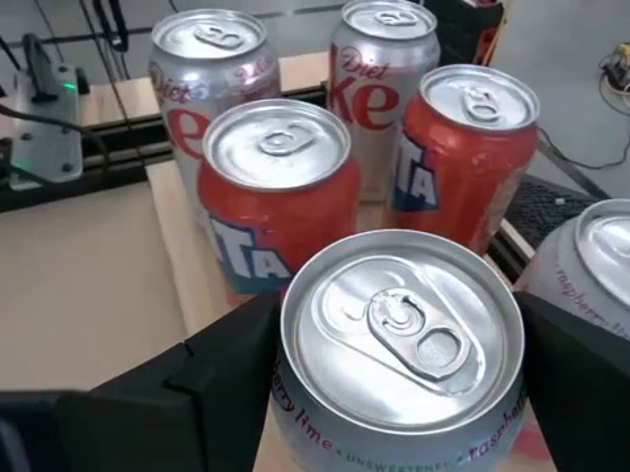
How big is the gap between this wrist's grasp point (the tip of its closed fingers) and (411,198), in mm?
109

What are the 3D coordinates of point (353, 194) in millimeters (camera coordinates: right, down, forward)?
(16, -16, 166)

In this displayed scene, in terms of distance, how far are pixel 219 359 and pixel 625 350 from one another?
68 millimetres

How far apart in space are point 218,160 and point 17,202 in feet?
0.984

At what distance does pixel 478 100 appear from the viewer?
186 mm

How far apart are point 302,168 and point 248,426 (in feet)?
0.313

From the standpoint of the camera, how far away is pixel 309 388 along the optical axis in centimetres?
8.1

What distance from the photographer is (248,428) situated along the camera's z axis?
84 mm

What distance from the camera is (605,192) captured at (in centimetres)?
169.9

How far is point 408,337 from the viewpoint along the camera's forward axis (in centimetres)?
8.8

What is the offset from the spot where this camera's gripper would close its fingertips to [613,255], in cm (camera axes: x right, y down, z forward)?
(7.6, -1.3, 2.1)

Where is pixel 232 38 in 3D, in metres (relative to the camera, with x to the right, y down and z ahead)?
(-0.040, -0.098, 0.216)

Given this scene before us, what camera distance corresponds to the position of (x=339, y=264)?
0.104 m

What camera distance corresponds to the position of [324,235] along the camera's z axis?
16.3 cm

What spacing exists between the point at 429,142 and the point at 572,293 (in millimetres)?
88

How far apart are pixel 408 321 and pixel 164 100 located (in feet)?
0.592

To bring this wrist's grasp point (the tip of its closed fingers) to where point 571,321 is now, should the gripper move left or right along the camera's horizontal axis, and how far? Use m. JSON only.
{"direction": "right", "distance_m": 0.030}

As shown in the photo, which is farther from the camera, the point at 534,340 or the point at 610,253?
the point at 610,253

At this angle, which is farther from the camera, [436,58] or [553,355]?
[436,58]

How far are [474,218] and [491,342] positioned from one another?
12.6 cm

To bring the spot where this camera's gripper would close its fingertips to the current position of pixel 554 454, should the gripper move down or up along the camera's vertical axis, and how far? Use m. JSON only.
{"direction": "down", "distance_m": 0.025}

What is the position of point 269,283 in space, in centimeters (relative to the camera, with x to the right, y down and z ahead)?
(-1.8, 2.0, 17.7)

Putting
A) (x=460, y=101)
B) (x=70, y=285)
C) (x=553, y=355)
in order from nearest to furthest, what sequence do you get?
(x=553, y=355), (x=460, y=101), (x=70, y=285)

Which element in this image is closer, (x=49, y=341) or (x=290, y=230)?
(x=290, y=230)

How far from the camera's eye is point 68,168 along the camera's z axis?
0.382 metres

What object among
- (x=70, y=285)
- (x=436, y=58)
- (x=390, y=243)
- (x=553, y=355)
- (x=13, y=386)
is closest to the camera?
(x=553, y=355)

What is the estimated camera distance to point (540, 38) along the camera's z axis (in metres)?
2.722
